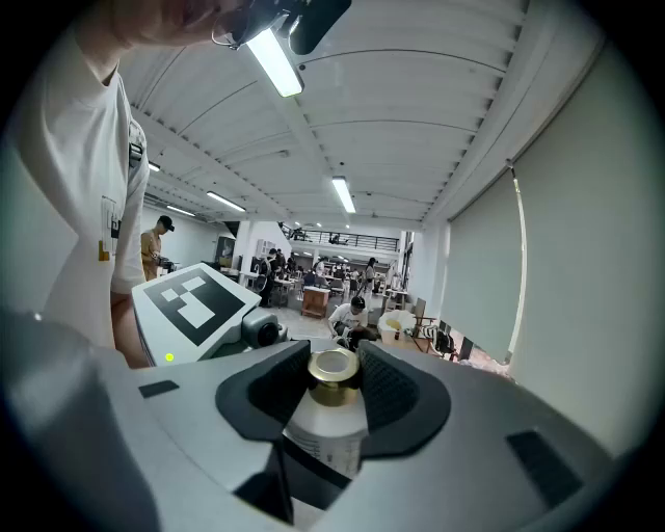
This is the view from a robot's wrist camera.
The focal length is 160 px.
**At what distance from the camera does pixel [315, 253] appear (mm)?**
5633 mm

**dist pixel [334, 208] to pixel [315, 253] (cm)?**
197.1 cm

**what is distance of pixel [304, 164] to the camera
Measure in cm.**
236.4 cm

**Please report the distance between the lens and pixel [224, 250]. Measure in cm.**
546.8 cm

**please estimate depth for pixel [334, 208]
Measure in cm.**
416.4 cm

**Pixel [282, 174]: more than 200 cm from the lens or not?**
yes

